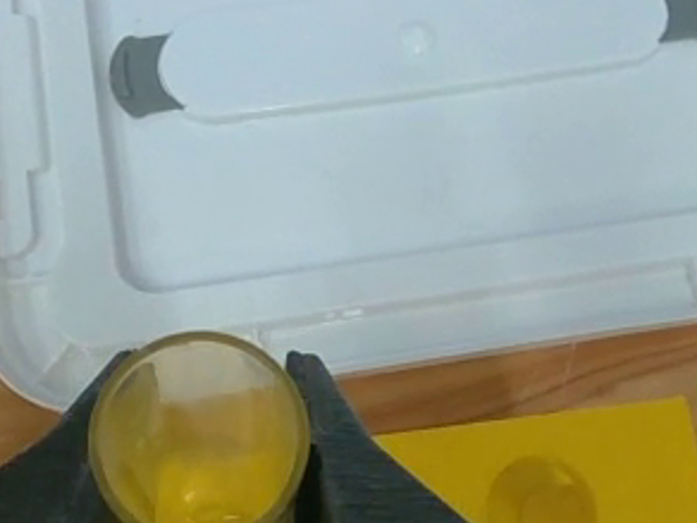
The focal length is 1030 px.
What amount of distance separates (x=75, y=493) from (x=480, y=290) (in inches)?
9.20

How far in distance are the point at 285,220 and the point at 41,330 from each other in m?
0.081

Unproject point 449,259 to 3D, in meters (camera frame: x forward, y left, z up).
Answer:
(0.318, -0.030, 0.001)

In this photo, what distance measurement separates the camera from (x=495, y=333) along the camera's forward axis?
0.312 metres

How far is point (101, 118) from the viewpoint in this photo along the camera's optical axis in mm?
322

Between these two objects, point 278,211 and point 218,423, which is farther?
point 278,211

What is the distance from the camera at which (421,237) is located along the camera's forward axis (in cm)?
32.0

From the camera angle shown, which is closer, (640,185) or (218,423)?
(218,423)

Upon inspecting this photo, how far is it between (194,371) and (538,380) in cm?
20.9

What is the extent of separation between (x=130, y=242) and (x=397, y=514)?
0.235 meters

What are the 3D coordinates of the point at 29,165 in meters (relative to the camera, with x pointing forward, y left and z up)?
(0.312, 0.099, 0.030)

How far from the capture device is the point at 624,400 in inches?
12.32

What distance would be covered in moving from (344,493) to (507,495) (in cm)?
10.8

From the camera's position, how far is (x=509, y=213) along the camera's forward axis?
325 millimetres

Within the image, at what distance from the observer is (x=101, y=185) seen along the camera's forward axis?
1.028 feet

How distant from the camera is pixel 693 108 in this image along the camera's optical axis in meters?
0.342

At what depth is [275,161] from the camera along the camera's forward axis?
32.3cm

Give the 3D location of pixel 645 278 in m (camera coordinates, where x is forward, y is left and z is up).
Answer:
(0.321, -0.090, -0.005)

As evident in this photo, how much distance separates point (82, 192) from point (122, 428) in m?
0.216

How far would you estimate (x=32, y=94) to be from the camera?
0.320 meters
